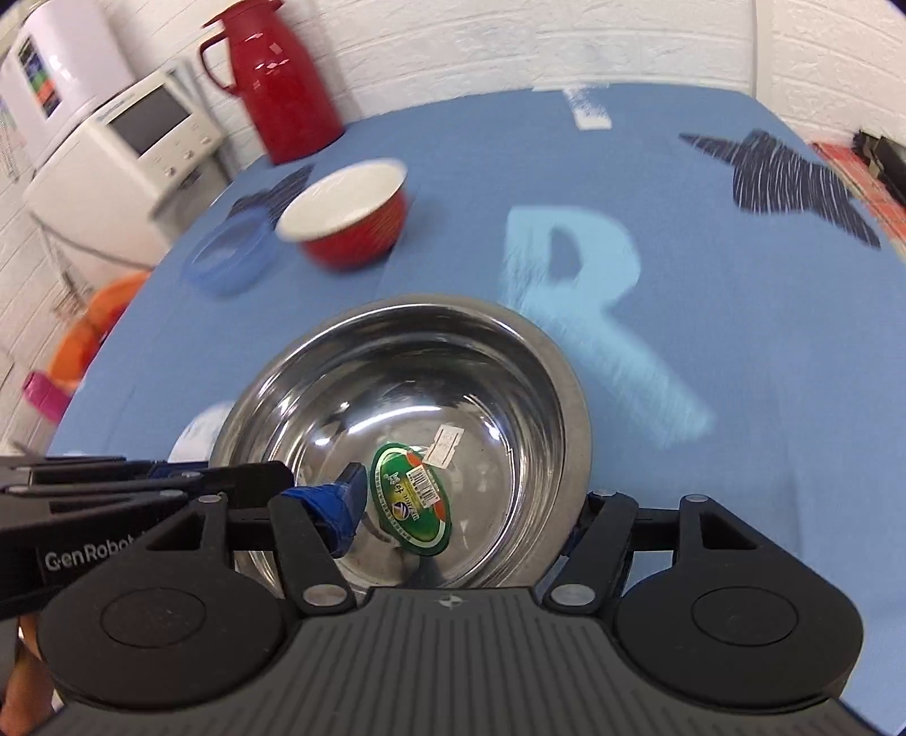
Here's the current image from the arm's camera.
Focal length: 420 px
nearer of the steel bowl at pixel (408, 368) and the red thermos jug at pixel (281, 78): steel bowl
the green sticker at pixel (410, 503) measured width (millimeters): 25
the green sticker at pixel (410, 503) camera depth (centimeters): 14.2
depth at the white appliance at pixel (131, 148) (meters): 0.474
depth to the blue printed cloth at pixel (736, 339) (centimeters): 20.4
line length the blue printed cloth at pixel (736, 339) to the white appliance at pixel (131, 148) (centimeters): 82.3
